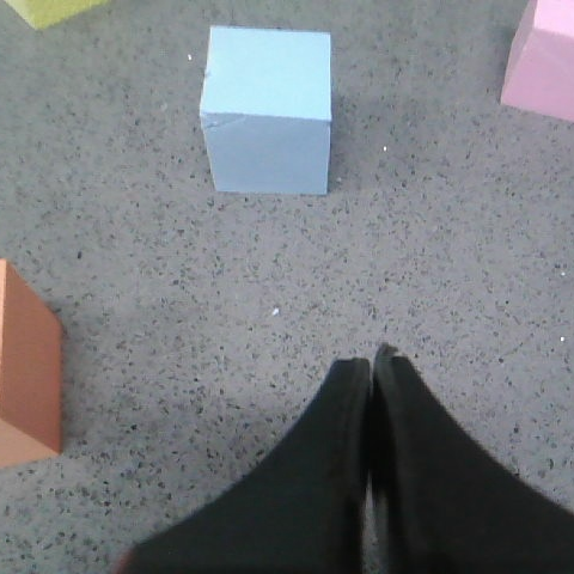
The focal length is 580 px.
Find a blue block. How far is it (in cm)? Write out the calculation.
Pixel: (267, 102)
Endpoints: (263, 191), (268, 30)
Size in pixels = √((268 − 263)² + (191 − 30)²) = 161 px
Actual size ≈ 8.0 cm
Distance from the camera = focal length × actual size / size in pixels = 580 × 8.0 / 161 = 28.8 cm
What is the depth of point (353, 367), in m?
0.11
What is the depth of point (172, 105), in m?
0.34
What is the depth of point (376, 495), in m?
0.10
